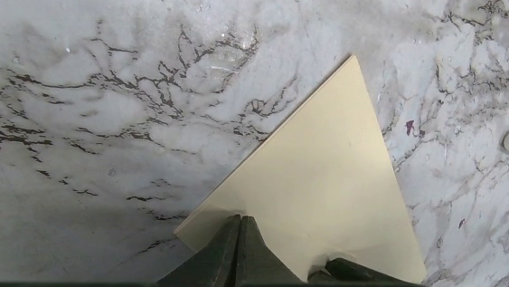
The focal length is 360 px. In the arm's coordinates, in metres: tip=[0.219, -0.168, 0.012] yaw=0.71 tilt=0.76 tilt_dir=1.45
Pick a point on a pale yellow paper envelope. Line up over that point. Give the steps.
Pale yellow paper envelope: at (318, 187)
Where the gripper would land: (234, 219)
Gap right in the picture ≈ 0.049 m
Gap up in the picture ≈ 0.002 m
Picture right, in the arm's axes = (cos(yaw), sin(yaw)) = (cos(0.71), sin(0.71)) = (0.758, 0.652)
Picture up, in the arm's axes = (-sin(yaw), cos(yaw)) = (-0.652, 0.758)
Move = gap right × picture right + gap up × picture up = 0.049 × (0.758, 0.652) + 0.002 × (-0.652, 0.758) = (0.036, 0.033) m
Goal = tip + move = (0.219, -0.168) + (0.036, 0.033) = (0.255, -0.135) m
Length of the move = √(0.036² + 0.033²) = 0.049 m
Lined up to begin with (within 0.02 m)? 0.049 ≥ 0.02, so no
